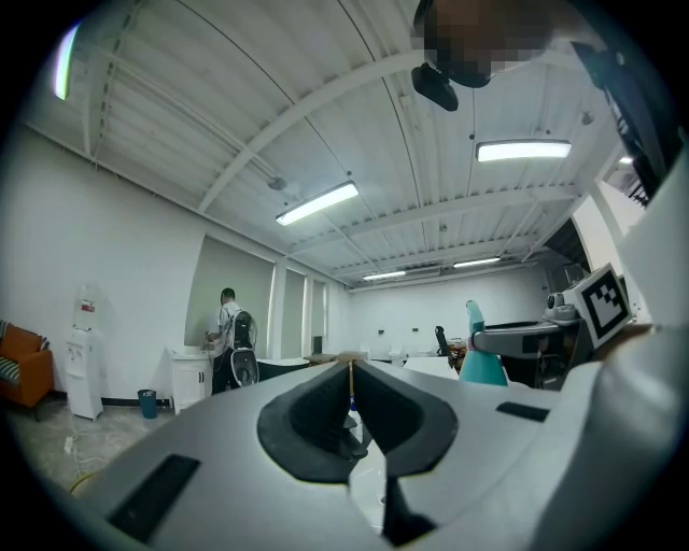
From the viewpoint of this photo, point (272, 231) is 2.808 m away.
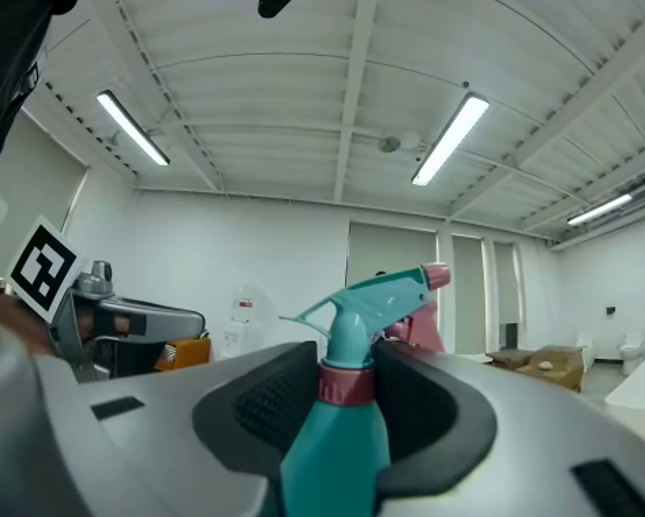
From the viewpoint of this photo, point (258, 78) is 1.340 m away.
